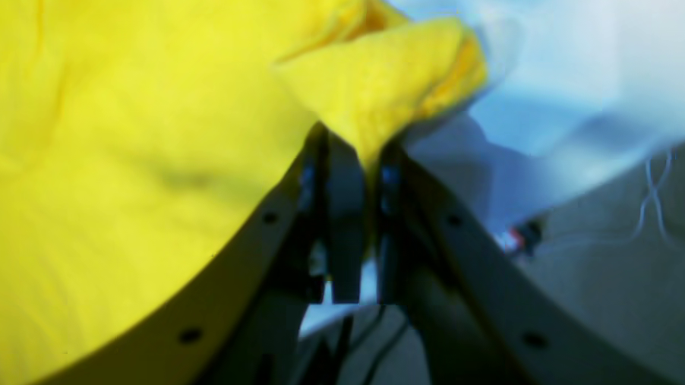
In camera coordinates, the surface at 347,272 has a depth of 9.9 centimetres.
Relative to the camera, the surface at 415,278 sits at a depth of 8.7 centimetres.
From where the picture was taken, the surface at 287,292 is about 8.2 centimetres away.
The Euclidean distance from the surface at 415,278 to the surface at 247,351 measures 3.8 centimetres.
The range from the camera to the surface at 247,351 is 6.4 centimetres.
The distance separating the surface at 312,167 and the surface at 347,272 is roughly 2.6 centimetres.
